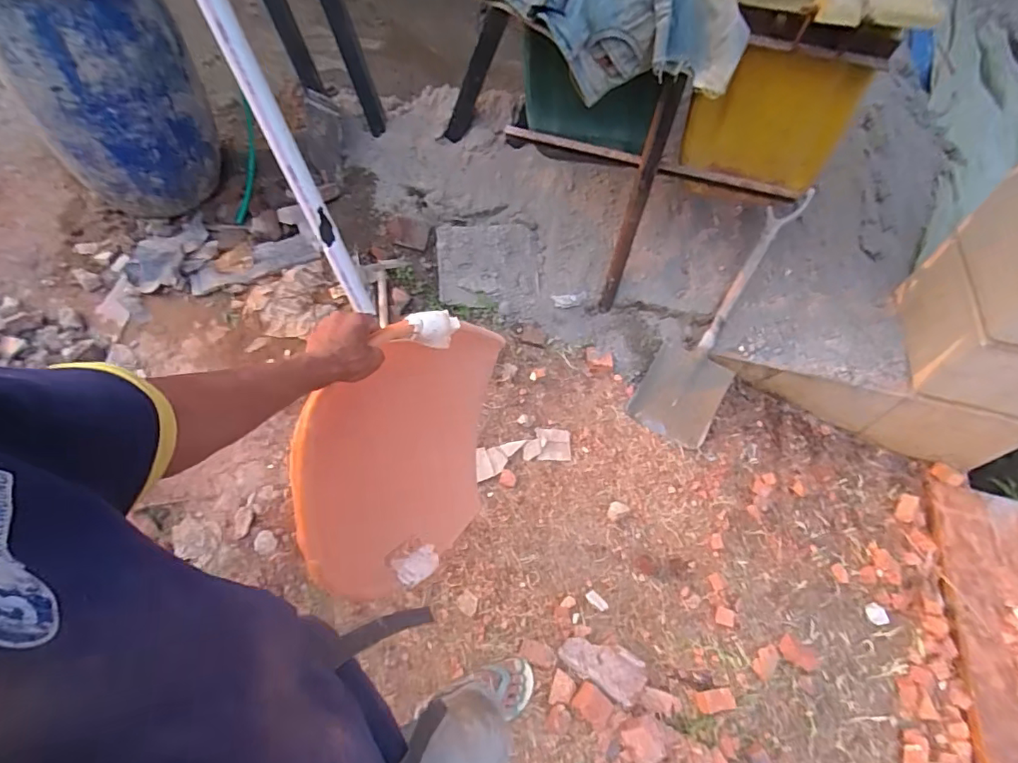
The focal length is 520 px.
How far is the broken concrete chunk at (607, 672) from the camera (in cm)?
119.1
